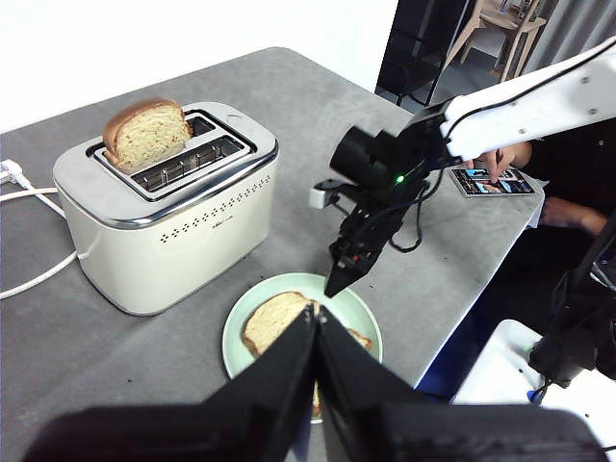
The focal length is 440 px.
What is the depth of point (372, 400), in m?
0.079
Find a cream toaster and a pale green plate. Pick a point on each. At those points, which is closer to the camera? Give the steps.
Cream toaster: pixel (173, 231), depth ≈ 47.1 cm
Pale green plate: pixel (358, 310), depth ≈ 59.9 cm
Depths: 47.1 < 59.9
Closer to the camera: cream toaster
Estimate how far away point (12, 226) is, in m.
0.624
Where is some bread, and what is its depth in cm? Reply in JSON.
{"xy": [272, 319], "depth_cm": 56.1}
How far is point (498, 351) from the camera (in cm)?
61.2
